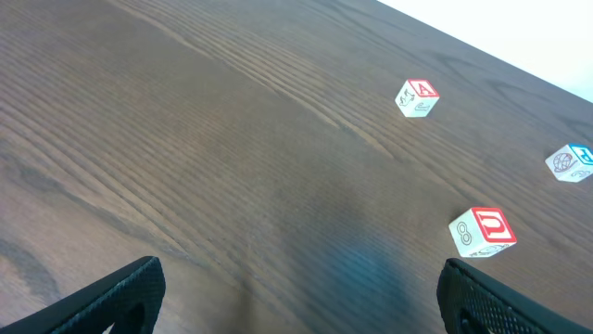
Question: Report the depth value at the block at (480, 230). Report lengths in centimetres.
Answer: ~23.0 centimetres

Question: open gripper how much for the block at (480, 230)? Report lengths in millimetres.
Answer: ~43 millimetres

